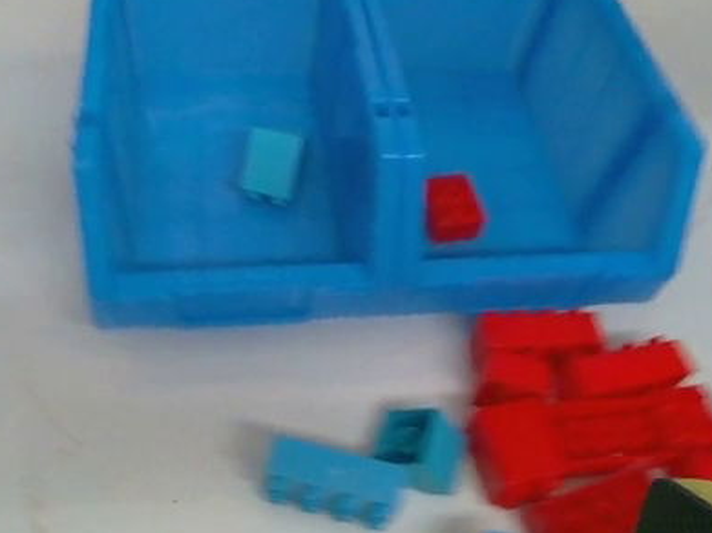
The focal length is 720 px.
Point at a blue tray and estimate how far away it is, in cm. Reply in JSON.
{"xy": [424, 50], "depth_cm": 52.0}
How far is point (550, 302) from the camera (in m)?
0.390
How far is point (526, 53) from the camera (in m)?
0.511
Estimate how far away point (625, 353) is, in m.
0.372
